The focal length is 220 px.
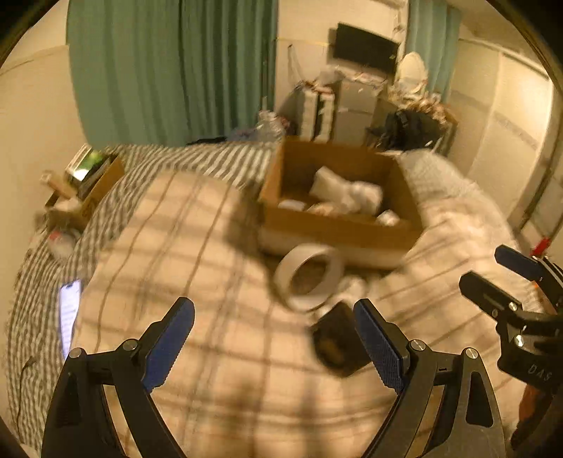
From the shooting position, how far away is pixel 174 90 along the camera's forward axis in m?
1.460

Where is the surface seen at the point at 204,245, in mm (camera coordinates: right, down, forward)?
(-83, 6, 256)

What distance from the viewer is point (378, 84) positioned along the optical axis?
5.501ft

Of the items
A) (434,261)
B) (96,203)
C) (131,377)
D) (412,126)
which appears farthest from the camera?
(412,126)

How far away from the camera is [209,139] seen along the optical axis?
6.861 feet

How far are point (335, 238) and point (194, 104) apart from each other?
2265mm

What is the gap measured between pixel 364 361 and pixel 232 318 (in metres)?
0.142

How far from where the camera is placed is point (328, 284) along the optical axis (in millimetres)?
281

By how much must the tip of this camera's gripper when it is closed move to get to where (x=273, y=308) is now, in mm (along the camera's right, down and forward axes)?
(1, 42, 106)

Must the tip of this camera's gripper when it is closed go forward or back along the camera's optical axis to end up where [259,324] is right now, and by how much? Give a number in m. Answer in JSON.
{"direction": "forward", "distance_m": 0.077}

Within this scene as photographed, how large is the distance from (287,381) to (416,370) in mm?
141

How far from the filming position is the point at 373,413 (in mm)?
147

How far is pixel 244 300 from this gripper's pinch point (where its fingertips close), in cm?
10.3

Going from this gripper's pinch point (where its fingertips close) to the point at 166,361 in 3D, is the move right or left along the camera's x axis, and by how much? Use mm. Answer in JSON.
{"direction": "left", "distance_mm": 43}

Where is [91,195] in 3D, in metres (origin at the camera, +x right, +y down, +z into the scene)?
(-0.400, -0.100, 0.345)

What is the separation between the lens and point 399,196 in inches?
12.36

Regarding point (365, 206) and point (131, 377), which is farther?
point (365, 206)

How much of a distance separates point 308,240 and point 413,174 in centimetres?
33.7

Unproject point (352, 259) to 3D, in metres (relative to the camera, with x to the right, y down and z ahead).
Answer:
(0.108, 0.025, 0.283)

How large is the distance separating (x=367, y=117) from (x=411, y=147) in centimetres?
76.8

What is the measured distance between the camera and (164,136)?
1414mm

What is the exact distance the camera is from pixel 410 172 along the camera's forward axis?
408 mm

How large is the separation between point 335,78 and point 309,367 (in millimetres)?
2259

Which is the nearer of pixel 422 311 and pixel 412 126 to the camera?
pixel 422 311

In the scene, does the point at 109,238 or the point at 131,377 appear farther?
the point at 109,238

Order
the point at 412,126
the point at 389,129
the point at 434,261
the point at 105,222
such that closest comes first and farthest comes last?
the point at 434,261 < the point at 105,222 < the point at 412,126 < the point at 389,129

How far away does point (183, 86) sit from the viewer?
1.608 metres
